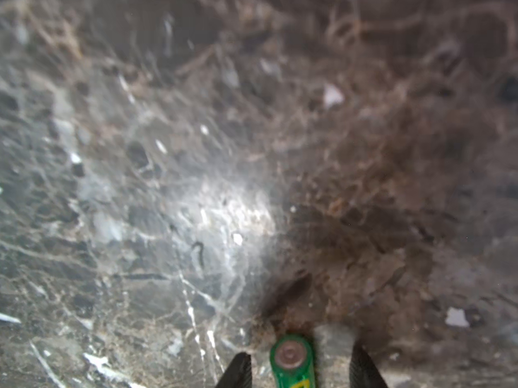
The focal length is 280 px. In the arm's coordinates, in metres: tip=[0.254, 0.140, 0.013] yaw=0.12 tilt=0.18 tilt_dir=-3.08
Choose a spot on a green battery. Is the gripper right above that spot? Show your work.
Green battery: pixel (291, 351)
Spot straight below the gripper: (299, 364)
Offset right in the image ≈ -0.003 m
Offset up in the image ≈ 0.008 m
Image right, in the arm's axes = (cos(yaw), sin(yaw)) = (cos(0.12), sin(0.12)) = (0.993, 0.120)
Image up, in the arm's axes = (-sin(yaw), cos(yaw)) = (-0.120, 0.993)
Move = offset right × image right + offset up × image up = -0.003 × (0.993, 0.120) + 0.008 × (-0.120, 0.993) = (-0.004, 0.008) m
Goal = tip + move = (0.254, 0.140) + (-0.004, 0.008) = (0.250, 0.148) m
Length of the move = √((-0.004)² + 0.008²) = 0.009 m
Lined up (within 0.02 m)? 0.009 < 0.02, so yes
